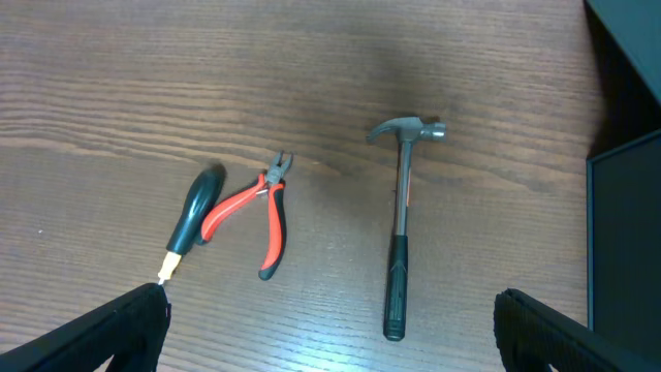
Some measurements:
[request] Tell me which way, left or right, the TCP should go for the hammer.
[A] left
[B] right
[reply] B
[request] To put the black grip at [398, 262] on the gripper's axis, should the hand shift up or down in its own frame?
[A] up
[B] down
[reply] B
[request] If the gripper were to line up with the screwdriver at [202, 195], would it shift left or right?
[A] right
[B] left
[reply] B
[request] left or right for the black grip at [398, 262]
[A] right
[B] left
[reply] A
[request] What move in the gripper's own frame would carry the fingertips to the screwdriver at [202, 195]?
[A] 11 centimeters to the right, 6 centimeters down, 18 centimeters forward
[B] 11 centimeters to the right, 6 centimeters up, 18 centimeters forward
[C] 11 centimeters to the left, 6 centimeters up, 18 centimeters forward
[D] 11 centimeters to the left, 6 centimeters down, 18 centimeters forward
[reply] D
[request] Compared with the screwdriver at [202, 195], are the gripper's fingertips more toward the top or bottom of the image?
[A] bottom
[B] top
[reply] A
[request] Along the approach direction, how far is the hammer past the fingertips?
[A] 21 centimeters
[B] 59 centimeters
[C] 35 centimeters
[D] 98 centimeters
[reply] A
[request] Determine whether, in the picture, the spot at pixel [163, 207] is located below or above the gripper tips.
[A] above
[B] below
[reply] A
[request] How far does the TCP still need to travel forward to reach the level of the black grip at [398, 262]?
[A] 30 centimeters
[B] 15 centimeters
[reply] B
